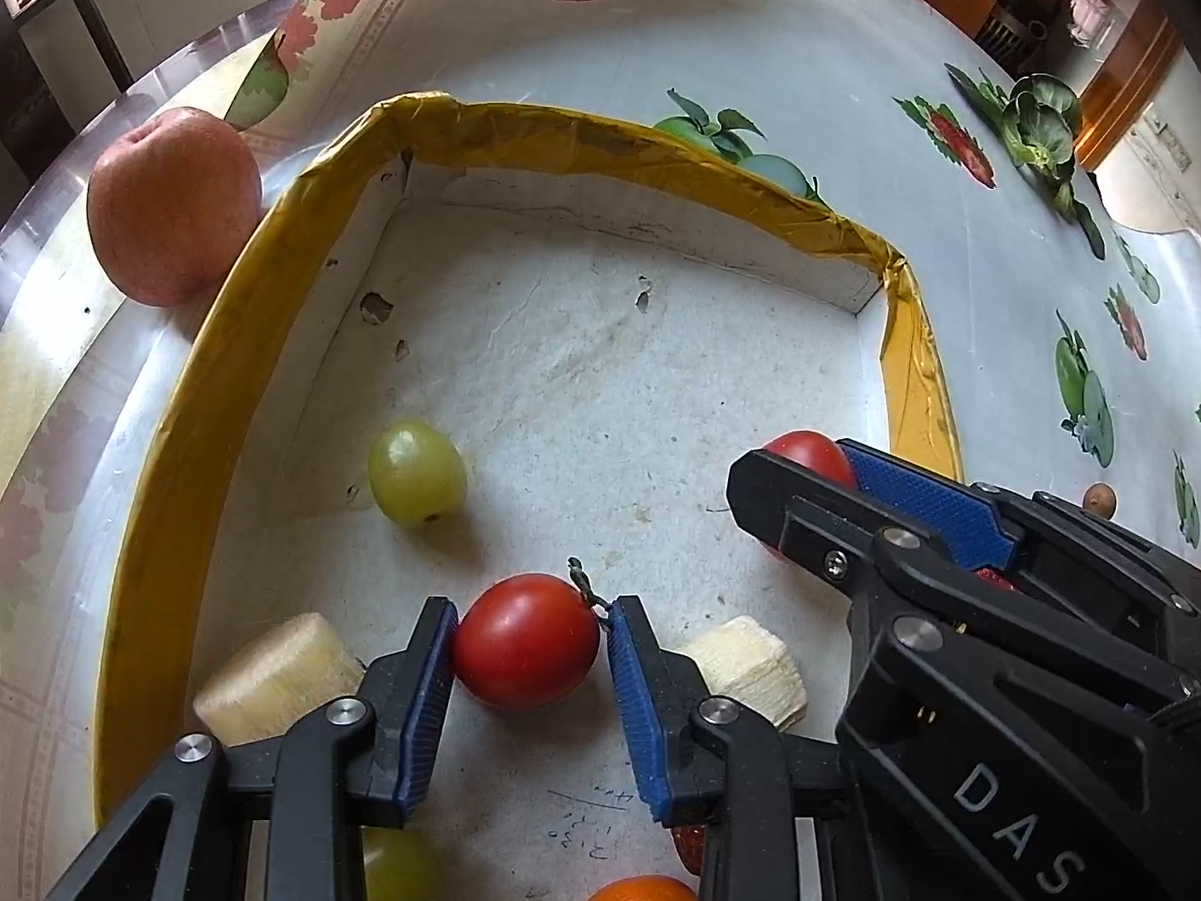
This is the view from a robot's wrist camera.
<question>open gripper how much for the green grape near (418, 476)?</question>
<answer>Roughly 2 centimeters.</answer>
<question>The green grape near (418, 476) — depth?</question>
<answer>Its depth is about 12 centimeters.</answer>
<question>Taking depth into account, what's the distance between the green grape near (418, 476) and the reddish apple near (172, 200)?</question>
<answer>I'd say 12 centimeters.</answer>
